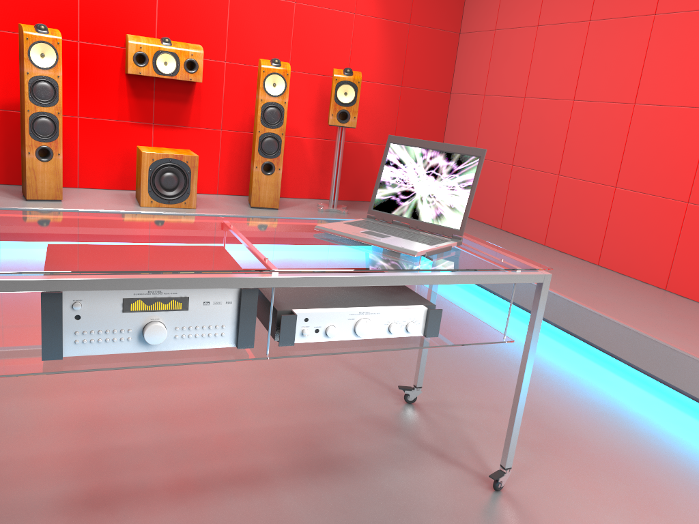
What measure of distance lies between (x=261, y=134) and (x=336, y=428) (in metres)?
2.70

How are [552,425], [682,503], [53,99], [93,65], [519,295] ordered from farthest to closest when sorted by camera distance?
[93,65], [53,99], [519,295], [552,425], [682,503]

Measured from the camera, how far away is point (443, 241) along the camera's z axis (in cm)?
172

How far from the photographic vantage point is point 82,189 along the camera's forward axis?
432cm

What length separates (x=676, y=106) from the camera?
3.35 m

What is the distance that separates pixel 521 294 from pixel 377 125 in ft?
7.78

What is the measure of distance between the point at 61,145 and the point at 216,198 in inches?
45.9

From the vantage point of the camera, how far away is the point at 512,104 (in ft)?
15.1

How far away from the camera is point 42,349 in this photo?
119cm

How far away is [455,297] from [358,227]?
2019mm

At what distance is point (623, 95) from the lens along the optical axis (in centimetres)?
367

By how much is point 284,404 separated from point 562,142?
9.55 feet

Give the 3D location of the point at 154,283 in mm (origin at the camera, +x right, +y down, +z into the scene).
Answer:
(-391, 43, 1214)

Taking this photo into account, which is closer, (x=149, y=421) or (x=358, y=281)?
(x=358, y=281)

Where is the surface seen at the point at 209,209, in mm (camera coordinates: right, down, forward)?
(-955, -357, 4142)

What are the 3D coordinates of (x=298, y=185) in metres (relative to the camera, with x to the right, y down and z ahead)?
(-0.42, -0.64, 5.01)

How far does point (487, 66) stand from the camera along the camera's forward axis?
4.87 meters

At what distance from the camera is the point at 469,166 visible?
5.81ft

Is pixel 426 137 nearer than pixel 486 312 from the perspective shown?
No

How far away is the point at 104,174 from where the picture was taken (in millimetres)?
4389

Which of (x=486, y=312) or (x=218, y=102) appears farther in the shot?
(x=218, y=102)

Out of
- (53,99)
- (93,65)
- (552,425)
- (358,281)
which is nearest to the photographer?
(358,281)

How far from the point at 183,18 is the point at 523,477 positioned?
3832 mm
